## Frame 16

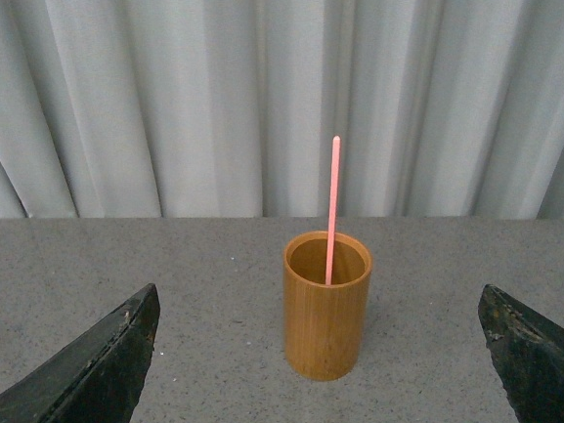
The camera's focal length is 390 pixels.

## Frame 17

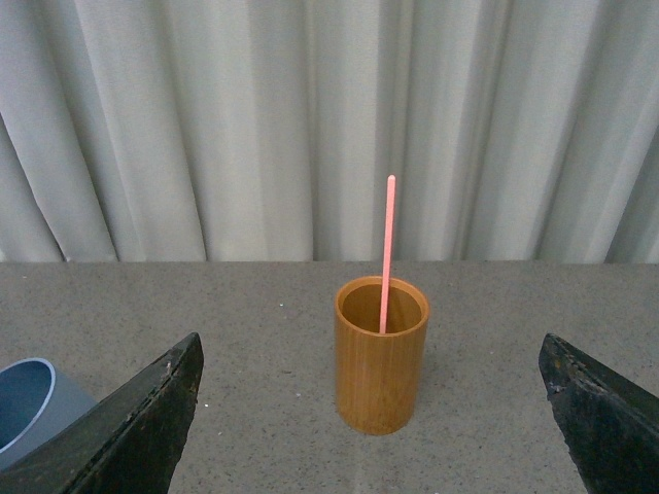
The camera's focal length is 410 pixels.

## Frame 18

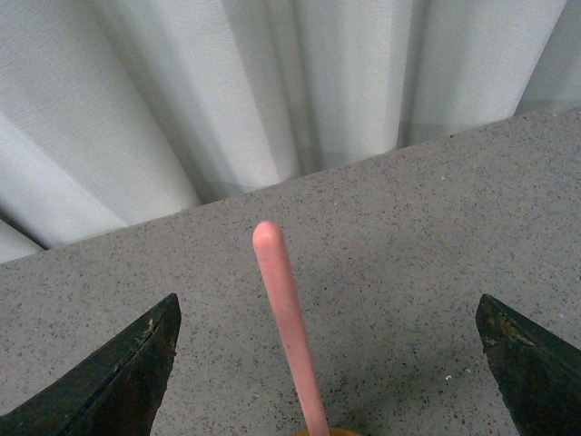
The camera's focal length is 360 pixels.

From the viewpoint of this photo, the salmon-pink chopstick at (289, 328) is 10.0 cm away.
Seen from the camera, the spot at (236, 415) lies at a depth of 26.0 cm.
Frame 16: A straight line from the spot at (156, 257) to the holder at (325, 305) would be 31.4 cm long.
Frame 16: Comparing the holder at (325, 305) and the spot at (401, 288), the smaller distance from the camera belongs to the holder at (325, 305).
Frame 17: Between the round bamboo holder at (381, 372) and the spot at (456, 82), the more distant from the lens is the spot at (456, 82).
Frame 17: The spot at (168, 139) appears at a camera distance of 54.7 cm.
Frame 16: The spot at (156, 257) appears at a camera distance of 56.1 cm.
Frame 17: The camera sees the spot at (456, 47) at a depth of 50.8 cm.
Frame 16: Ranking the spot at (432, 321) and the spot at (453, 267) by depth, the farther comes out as the spot at (453, 267).
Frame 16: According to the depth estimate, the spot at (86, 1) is 47.0 cm from the camera.
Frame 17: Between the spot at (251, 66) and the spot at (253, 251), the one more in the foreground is the spot at (251, 66).
